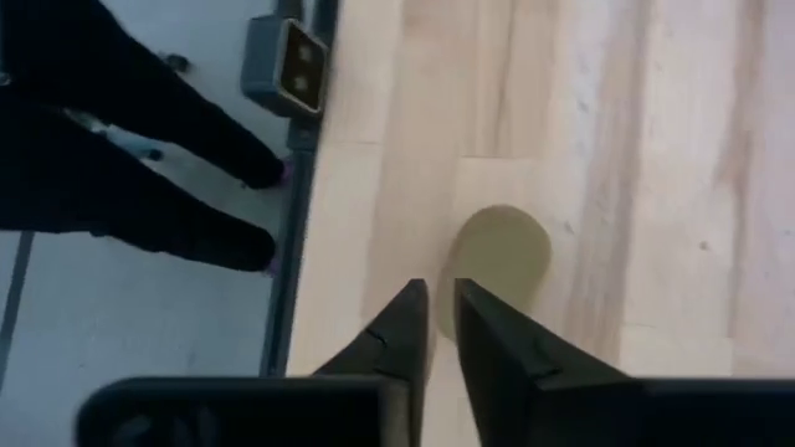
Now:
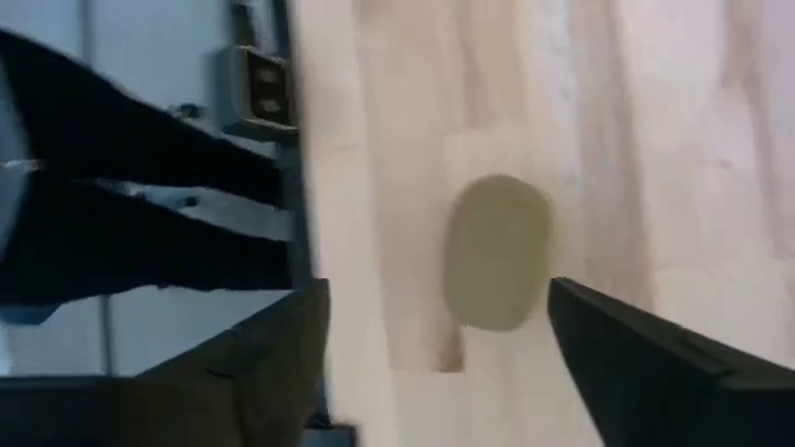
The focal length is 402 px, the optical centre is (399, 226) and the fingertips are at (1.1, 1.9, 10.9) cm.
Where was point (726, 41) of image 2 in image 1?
[727, 142]
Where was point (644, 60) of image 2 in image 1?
[656, 138]
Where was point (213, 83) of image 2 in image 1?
[248, 47]
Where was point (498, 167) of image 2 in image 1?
[508, 199]
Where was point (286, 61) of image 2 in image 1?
[327, 47]
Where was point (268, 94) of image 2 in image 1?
[303, 73]
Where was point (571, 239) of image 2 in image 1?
[558, 283]
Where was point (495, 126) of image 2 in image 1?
[512, 160]
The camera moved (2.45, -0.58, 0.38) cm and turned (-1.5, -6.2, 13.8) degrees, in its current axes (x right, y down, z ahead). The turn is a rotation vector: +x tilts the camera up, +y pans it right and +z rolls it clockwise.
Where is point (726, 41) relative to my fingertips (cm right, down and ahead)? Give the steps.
In image 1: (727, 142)
Lens distortion: small
With the camera's turn undone = (727, 142) rotated by (1.5, 6.2, -13.8) degrees = (774, 32)
Disparity in x = 774 − 726 = 48 px
Pixels from centre = 774 − 399 = 375 px
Depth = (focal length × move right − pixels from centre × move ahead) / disparity = (402 × 2.45 − 375 × 0.38) / 48 = (984.9 − 142.5) / 48 = 842.4 / 48 = 17.6 cm
Right of the camera ≈ 14.5 cm
Down from the camera ≈ -8.2 cm
From the fingertips = (right, down, depth) − fingertips = (14.5, -8.2, 17.6) − (1.1, 1.9, 10.9) = (13.4, -10.1, 6.7) cm
Would closing now pinch that exact spot? no
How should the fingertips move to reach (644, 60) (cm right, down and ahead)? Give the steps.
In image 1: (656, 138)
Lens distortion: small
With the camera's turn undone = (656, 138) rotated by (1.5, 6.2, -13.8) degrees = (691, 50)
Disparity in x = 691 − 644 = 47 px
Pixels from centre = 691 − 399 = 292 px
Depth = (focal length × move right − pixels from centre × move ahead) / disparity = (402 × 2.45 − 292 × 0.38) / 47 = (984.9 − 110.96) / 47 = 873.94 / 47 = 18.6 cm
Right of the camera ≈ 11.5 cm
Down from the camera ≈ -7.8 cm
From the fingertips = (right, down, depth) − fingertips = (11.5, -7.8, 18.6) − (1.1, 1.9, 10.9) = (10.4, -9.7, 7.7) cm
Would closing now pinch that exact spot? no
